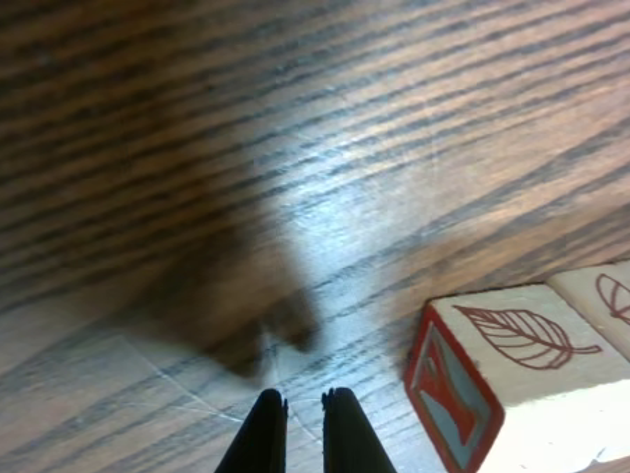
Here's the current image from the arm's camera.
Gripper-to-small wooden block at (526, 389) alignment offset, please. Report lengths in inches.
right by 1.6 in and up by 0.7 in
